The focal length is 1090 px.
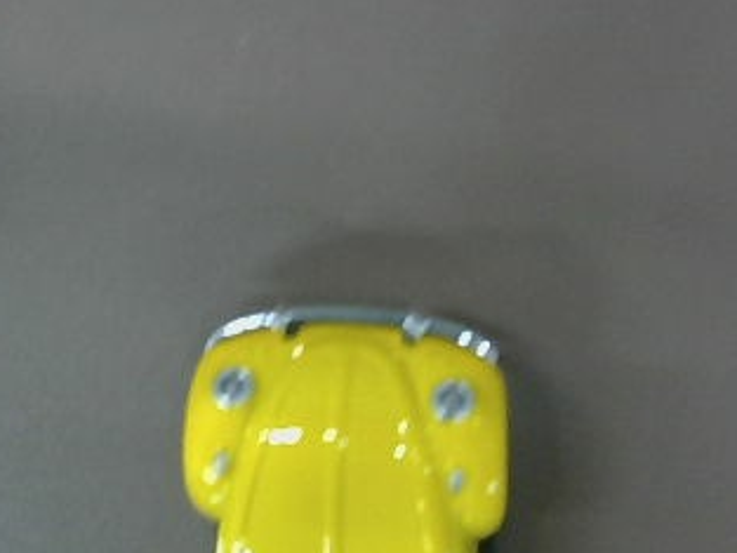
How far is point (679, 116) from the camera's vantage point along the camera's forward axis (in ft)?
0.541

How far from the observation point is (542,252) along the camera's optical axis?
17.6 cm

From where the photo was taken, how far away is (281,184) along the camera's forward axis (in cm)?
17.3

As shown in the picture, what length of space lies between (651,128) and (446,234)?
0.114ft

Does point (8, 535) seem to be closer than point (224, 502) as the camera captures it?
No

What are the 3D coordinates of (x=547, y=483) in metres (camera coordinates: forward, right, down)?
(0.194, 0.032, 0.037)

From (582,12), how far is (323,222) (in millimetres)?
50

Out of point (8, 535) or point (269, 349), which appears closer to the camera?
point (269, 349)

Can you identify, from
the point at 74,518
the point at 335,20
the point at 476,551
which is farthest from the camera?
the point at 74,518

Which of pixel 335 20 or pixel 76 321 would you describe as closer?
pixel 335 20

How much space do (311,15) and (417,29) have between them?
0.016 m

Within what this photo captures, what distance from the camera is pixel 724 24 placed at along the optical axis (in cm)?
15.9

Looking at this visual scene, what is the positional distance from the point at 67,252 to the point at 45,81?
30mm

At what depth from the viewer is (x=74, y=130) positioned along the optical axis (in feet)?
0.564

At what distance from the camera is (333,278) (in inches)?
7.11

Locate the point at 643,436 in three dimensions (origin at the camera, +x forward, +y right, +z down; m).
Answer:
(0.189, 0.047, 0.027)

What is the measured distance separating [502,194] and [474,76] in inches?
0.76

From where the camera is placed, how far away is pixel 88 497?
204mm

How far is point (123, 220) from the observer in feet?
0.584

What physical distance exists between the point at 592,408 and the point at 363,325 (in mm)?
42

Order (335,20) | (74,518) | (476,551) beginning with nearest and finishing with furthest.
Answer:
(335,20)
(476,551)
(74,518)

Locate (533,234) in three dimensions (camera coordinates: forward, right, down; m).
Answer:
(0.174, 0.026, -0.007)

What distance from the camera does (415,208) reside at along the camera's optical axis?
0.174 meters
